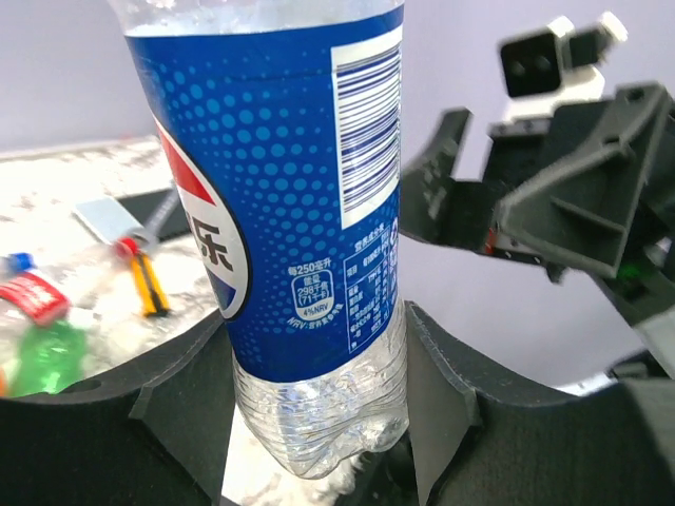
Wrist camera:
At what distance from the camera does pixel (606,449) appear?
0.039 metres
Range to pixel (36,247)?
0.563 metres
depth from camera for pixel (193,17)
0.062 metres
I need to know: is pixel (99,25) over 1.1 metres from the camera? (Y/N)
N
Say how far pixel (193,17) is from pixel (606,449).
0.076 metres
What's the distance between pixel (489,38) and pixel (36,247)?
0.713 metres
